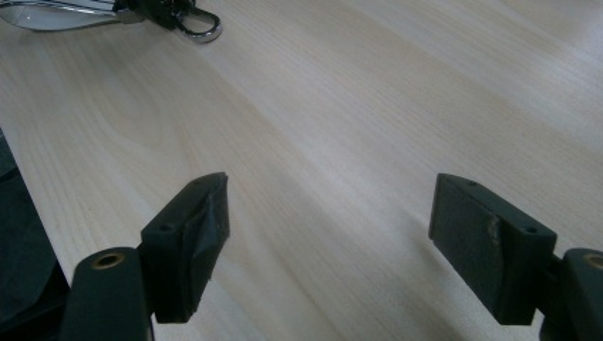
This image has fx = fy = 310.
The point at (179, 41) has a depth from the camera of 18.0 centimetres.
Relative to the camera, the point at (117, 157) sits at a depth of 15.1 centimetres.
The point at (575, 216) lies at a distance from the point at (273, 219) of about 11.3 centimetres.
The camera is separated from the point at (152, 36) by 18.6 centimetres.
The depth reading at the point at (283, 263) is 11.9 centimetres.
